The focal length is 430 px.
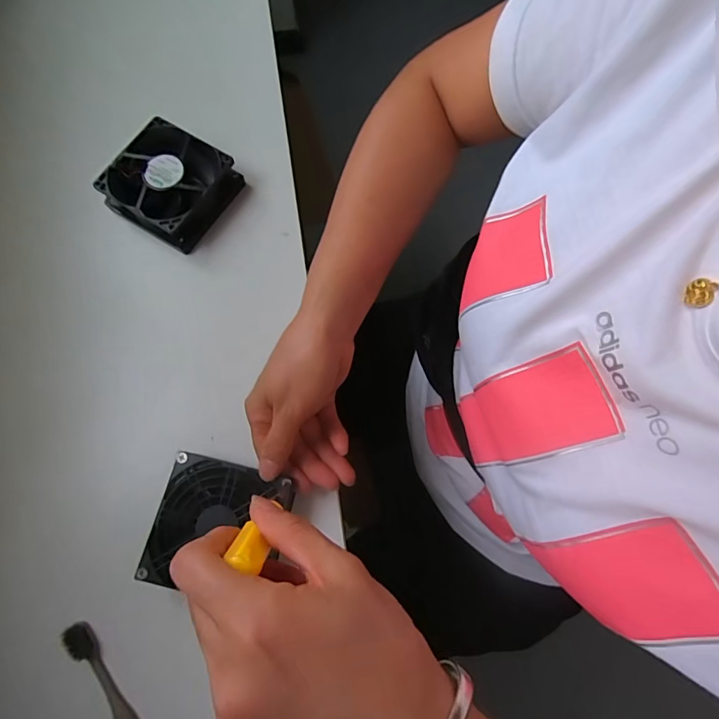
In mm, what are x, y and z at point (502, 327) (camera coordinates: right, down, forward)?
(86, -19, 259)

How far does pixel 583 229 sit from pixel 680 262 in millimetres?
49

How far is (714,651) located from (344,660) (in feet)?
0.543

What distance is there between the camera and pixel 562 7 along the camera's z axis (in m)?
0.230

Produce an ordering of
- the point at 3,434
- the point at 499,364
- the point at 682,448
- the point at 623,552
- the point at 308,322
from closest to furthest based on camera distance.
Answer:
1. the point at 682,448
2. the point at 623,552
3. the point at 499,364
4. the point at 308,322
5. the point at 3,434

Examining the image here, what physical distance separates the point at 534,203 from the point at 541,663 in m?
0.529

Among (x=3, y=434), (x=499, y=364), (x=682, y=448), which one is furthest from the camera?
(x=3, y=434)

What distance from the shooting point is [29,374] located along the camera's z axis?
38.7 cm

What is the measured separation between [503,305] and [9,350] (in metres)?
0.422

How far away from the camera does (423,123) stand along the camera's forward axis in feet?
1.033

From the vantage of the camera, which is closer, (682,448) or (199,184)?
(682,448)

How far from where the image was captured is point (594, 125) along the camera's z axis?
0.221 meters

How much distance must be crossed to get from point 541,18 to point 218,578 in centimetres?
32.8

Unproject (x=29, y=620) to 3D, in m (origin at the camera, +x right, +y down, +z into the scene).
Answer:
(-0.256, 0.203, 0.335)

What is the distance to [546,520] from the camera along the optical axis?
248 millimetres

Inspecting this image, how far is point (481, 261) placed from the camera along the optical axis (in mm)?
273

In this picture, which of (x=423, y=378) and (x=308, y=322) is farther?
(x=423, y=378)

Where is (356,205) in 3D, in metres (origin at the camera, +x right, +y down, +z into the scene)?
(-0.002, -0.112, 0.313)

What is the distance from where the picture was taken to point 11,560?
13.71 inches

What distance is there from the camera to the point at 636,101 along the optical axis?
204mm

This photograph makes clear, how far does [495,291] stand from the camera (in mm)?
260

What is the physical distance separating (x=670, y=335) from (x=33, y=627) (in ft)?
1.534

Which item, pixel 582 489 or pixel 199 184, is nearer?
pixel 582 489
